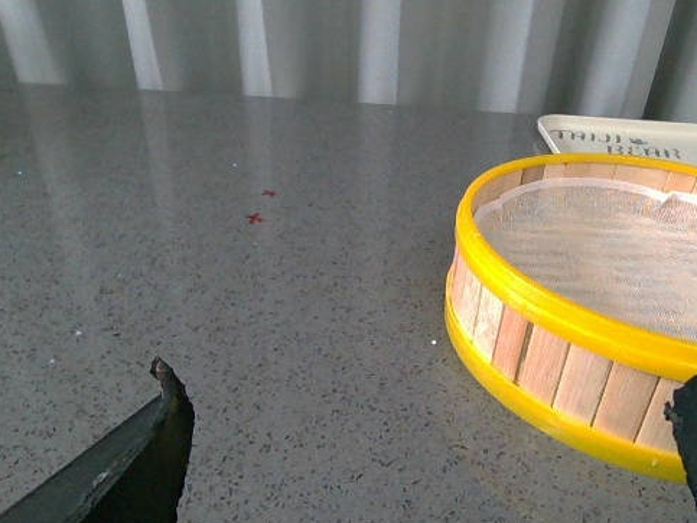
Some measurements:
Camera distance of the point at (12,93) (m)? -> around 0.739 m
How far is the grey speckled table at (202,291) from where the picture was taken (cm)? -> around 35.1 cm
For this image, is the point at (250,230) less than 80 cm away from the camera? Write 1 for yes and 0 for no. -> 1
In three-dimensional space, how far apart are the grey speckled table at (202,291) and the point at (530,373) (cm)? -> around 19.8 cm
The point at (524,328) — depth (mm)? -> around 246 mm
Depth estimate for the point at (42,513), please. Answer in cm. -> around 6.8 cm
